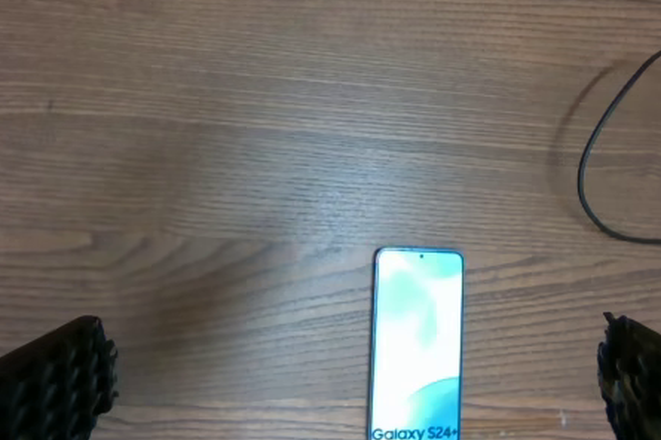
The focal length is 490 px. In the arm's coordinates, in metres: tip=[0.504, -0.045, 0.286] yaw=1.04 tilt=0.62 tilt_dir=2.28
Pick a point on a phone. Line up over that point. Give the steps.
Phone: at (419, 272)
Going straight down, the gripper lands at: (257, 262)
Gap right in the picture ≈ 0.129 m
Gap up in the picture ≈ -0.008 m
Picture right, in the arm's axes = (cos(yaw), sin(yaw)) = (cos(1.04), sin(1.04)) = (0.506, 0.862)
Picture up, in the arm's axes = (-sin(yaw), cos(yaw)) = (-0.862, 0.506)
Move = gap right × picture right + gap up × picture up = 0.129 × (0.506, 0.862) + (-0.008) × (-0.862, 0.506) = (0.072, 0.107) m
Goal = tip + move = (0.504, -0.045) + (0.072, 0.107) = (0.576, 0.062) m
Distance to move = √(0.072² + 0.107²) = 0.129 m
Already lined up (within 0.02 m)? 0.129 ≥ 0.02, so no
